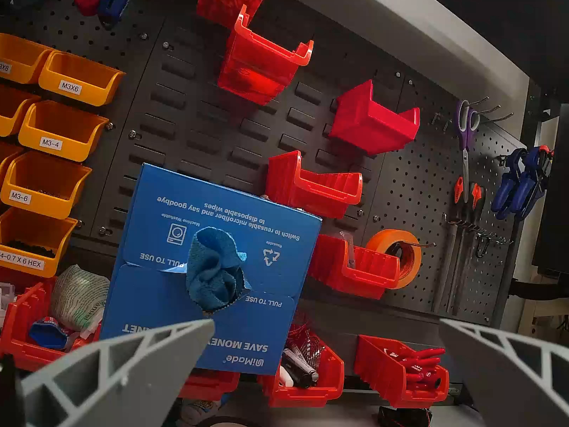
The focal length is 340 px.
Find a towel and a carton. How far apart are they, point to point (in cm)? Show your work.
Towel: at (213, 272), depth ≈ 30.3 cm
Carton: at (226, 203), depth ≈ 32.4 cm
Difference across the image ≈ 6.4 cm
Depth difference = 32.4 - 30.3 = 2.1 cm
Total distance = √(difference across the image² + depth difference²) = √(6.4² + 2.1²) = 6.7 cm
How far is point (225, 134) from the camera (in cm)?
55.6
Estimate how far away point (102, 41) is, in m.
0.463
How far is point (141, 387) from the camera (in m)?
0.075
